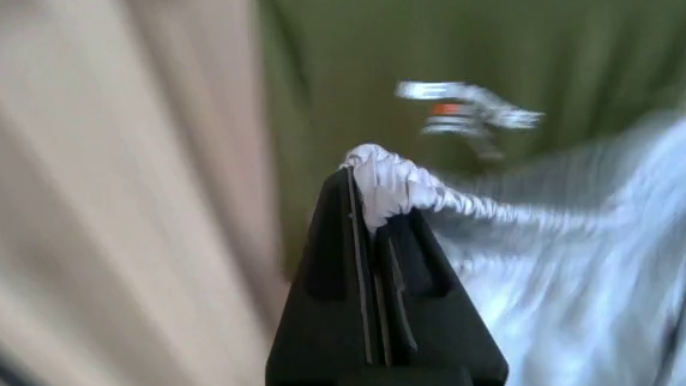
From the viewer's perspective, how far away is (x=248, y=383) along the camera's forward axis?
84.0 cm

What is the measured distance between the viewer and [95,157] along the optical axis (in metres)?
0.49

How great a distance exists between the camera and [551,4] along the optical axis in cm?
33.3

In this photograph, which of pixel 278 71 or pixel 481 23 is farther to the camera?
pixel 278 71

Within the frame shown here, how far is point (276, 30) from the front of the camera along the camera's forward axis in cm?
43.6

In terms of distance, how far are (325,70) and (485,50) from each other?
0.17 meters

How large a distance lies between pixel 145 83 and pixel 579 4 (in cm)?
40.1

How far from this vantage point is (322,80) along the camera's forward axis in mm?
456

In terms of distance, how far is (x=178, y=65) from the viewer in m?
0.47

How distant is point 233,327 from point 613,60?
66.2cm

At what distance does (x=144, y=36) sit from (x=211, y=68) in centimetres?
8.6

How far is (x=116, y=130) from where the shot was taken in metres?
0.41

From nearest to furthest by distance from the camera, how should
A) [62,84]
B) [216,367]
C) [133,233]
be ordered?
1. [62,84]
2. [133,233]
3. [216,367]

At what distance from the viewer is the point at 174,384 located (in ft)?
2.58

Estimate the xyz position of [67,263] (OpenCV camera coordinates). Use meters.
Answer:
(-0.388, 0.099, 0.538)

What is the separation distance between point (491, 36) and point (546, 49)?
49 mm

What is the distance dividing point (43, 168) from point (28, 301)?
178 millimetres

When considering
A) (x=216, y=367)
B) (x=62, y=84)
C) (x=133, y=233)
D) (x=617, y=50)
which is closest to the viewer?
(x=617, y=50)

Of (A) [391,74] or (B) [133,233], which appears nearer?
(A) [391,74]

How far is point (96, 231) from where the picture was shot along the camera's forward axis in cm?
56.3

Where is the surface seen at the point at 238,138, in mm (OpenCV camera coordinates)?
(-150, -79, 560)

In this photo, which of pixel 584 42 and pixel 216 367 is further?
pixel 216 367

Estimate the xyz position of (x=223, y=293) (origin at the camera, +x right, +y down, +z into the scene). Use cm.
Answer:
(-19.0, 16.0, 62.0)
